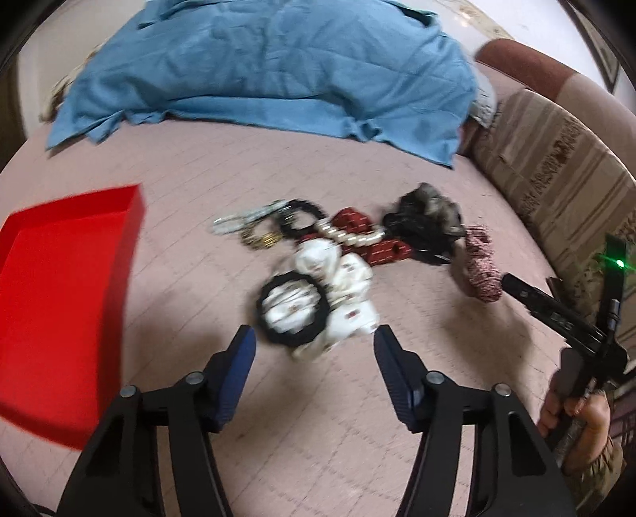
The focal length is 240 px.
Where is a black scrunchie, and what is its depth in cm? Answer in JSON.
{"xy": [292, 340], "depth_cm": 14.8}
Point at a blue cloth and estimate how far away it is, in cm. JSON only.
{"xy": [365, 70], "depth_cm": 35.4}
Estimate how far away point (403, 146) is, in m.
0.449
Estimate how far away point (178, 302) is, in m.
0.170
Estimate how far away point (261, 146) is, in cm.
32.8
